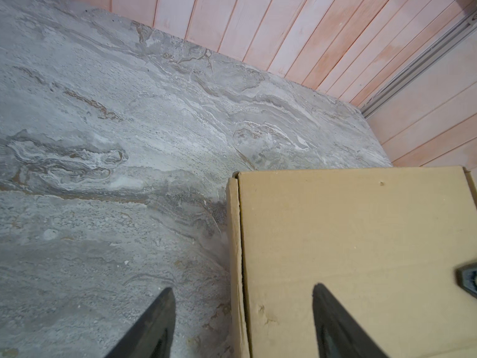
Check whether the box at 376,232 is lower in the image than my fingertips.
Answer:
No.
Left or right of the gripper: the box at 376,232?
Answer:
That's right.
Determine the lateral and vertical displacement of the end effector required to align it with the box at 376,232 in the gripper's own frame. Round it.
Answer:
Shift 13 centimeters to the right and 5 centimeters down.
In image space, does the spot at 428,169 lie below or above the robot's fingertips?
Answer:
In the image, the spot at 428,169 is above the robot's fingertips.
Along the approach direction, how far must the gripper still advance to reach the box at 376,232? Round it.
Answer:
I'd say 10 centimeters.
